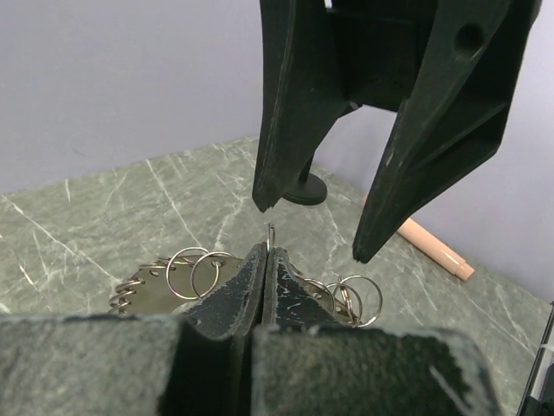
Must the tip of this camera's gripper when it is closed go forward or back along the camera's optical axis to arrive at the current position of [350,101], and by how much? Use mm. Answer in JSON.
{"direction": "forward", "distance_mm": 44}

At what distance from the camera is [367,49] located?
0.540 feet

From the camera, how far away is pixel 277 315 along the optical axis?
0.261ft

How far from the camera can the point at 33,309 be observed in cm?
42.7

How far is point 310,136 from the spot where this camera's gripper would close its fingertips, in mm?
60

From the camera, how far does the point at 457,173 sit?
15.0 cm

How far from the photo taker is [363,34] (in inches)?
6.29

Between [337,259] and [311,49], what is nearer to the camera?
[311,49]

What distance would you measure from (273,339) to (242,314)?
0.164 ft

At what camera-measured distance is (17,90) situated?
52.1 cm

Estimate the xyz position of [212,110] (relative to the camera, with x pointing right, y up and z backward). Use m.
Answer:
(-0.135, 0.206, -0.794)

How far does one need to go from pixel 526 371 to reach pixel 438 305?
0.14m

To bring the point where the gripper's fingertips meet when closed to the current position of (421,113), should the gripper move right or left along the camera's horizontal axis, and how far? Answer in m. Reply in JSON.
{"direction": "right", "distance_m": 0.049}

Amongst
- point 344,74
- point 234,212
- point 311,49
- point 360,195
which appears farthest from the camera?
point 360,195

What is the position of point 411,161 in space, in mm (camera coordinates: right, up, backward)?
(48, 16, -132)

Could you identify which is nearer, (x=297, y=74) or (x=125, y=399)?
(x=125, y=399)

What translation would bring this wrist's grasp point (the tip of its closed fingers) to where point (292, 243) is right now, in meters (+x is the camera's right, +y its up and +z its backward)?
(0.028, -0.041, -0.464)

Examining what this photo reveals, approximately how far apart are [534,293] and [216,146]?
2.281 feet

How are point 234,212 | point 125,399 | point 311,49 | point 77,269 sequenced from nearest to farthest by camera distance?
point 125,399, point 311,49, point 77,269, point 234,212

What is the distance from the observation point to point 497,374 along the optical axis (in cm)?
47.7

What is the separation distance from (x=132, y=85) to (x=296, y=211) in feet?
1.18

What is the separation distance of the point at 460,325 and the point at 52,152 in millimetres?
681

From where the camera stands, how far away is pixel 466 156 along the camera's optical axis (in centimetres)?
15.1

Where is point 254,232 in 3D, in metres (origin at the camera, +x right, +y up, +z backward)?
(-0.036, -0.041, -0.619)

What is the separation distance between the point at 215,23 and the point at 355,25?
60.8cm

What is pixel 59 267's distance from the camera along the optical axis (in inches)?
18.99

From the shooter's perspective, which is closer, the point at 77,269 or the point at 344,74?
the point at 344,74
